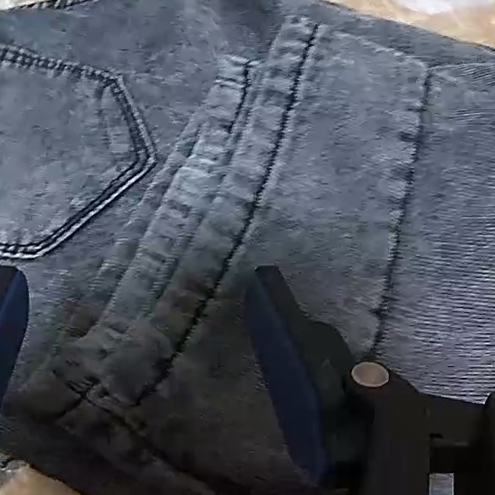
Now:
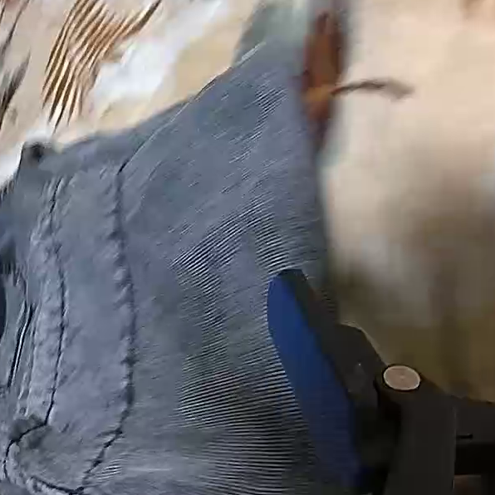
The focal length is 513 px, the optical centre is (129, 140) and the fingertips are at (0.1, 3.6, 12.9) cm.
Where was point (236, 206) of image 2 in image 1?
out of view
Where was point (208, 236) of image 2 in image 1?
out of view
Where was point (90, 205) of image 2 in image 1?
[372, 81]
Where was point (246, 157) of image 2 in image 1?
out of view
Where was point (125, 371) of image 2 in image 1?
[374, 327]
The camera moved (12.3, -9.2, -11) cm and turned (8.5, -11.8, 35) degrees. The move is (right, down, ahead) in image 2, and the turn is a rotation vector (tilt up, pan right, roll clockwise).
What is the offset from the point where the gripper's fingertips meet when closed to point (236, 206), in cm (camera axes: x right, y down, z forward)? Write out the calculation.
Same point in image 1: out of view, so can't triangulate
Depth by eye: about 19.9 cm
Right of the camera = (x - centre x) * depth / focal length = (236 - 129) * 19.9 / 513 = 4.2 cm
Down from the camera = (y - centre y) * depth / focal length = (206 - 140) * 19.9 / 513 = 2.6 cm
From the fingertips = (right, down, depth) - fingertips = (4.2, 2.6, 19.9) - (0.1, 3.6, 12.9) = (4.1, -1.0, 7.0) cm
Between the fingers? no
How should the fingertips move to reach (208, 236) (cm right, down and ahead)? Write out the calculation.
Same point in image 1: out of view, so can't triangulate
Depth by eye: about 20.5 cm
Right of the camera = (x - centre x) * depth / focal length = (208 - 129) * 20.5 / 513 = 3.2 cm
Down from the camera = (y - centre y) * depth / focal length = (236 - 140) * 20.5 / 513 = 3.8 cm
From the fingertips = (right, down, depth) - fingertips = (3.2, 3.8, 20.5) - (0.1, 3.6, 12.9) = (3.1, 0.2, 7.6) cm
Between the fingers? no
